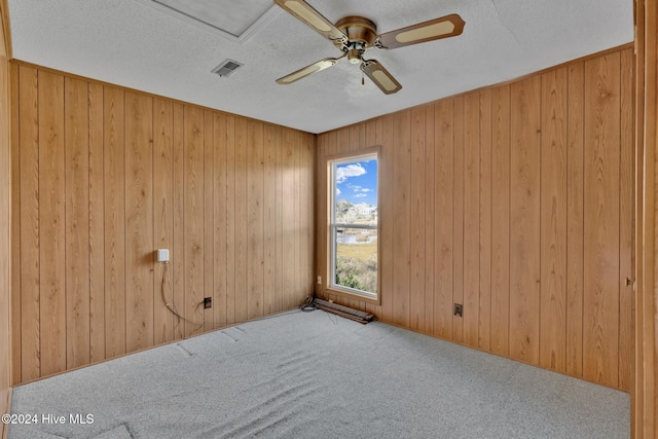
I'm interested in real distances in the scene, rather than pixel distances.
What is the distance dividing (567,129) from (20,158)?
4.19m

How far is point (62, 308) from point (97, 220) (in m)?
0.75

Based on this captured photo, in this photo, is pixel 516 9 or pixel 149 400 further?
pixel 149 400

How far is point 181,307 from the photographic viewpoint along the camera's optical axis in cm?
321

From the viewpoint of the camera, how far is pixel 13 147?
2.34 m

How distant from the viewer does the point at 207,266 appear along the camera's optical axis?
3.41 meters

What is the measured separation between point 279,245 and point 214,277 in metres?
0.93

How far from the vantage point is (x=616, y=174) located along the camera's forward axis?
2236mm

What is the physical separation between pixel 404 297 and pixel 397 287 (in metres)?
0.14

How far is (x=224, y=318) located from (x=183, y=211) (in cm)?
128

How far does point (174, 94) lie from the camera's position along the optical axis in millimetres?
3000

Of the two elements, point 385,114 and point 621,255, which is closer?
point 621,255

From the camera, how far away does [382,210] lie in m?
3.67

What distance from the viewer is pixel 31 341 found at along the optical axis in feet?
7.93

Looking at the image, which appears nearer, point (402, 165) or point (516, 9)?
point (516, 9)

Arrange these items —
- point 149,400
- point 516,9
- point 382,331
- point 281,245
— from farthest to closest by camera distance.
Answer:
1. point 281,245
2. point 382,331
3. point 149,400
4. point 516,9

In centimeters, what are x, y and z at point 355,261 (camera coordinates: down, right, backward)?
(56, 35, -416)

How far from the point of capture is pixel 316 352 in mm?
2896

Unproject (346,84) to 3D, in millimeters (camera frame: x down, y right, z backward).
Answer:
(-1185, 158, -2766)

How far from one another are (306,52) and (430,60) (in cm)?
92

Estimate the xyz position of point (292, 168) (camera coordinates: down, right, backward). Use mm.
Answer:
(-696, -494, -4254)

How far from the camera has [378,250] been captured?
12.2 ft

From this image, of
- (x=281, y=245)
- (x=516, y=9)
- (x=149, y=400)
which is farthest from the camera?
(x=281, y=245)
